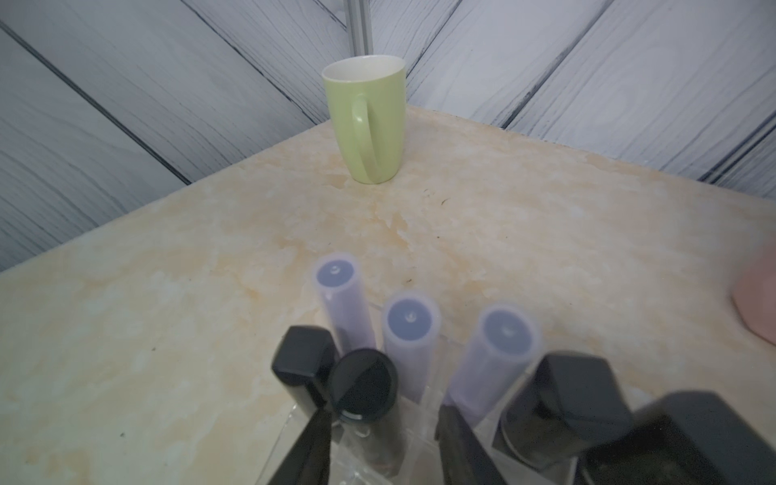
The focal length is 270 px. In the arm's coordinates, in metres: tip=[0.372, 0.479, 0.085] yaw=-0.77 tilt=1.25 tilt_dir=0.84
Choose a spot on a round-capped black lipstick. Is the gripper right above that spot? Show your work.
Round-capped black lipstick: pixel (363, 386)
Where the gripper would land: (385, 414)
Offset right in the picture: about -0.004 m
Offset up in the picture: about 0.000 m
Picture right, in the arm's axes = (cos(yaw), sin(yaw)) = (cos(-0.77), sin(-0.77)) = (0.718, -0.696)
Picture up, in the arm's axes = (-sin(yaw), cos(yaw)) = (0.696, 0.718)
Move = offset right * picture right + offset up * picture up = -0.004 * (0.718, -0.696) + 0.000 * (0.696, 0.718) = (-0.003, 0.003) m
Target = tip + move = (0.372, 0.479) + (-0.003, 0.003) = (0.369, 0.482) m
Distance to move = sqrt((-0.003)^2 + 0.003^2) = 0.004 m
Lined up (within 0.02 m)? 0.004 < 0.02, so yes
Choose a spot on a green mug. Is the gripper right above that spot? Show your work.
Green mug: pixel (365, 126)
Where the gripper would land: (385, 414)
Offset right in the picture: about -0.019 m
Offset up in the picture: about 0.215 m
Picture right, in the arm's axes = (cos(yaw), sin(yaw)) = (cos(-0.77), sin(-0.77)) = (0.718, -0.696)
Picture up, in the arm's axes = (-sin(yaw), cos(yaw)) = (0.696, 0.718)
Move = offset right * picture right + offset up * picture up = -0.019 * (0.718, -0.696) + 0.215 * (0.696, 0.718) = (0.136, 0.168) m
Target = tip + move = (0.372, 0.479) + (0.136, 0.168) = (0.508, 0.647) m
Distance to move = sqrt(0.136^2 + 0.168^2) = 0.216 m
Lined up (within 0.02 m)? 0.216 >= 0.02, so no
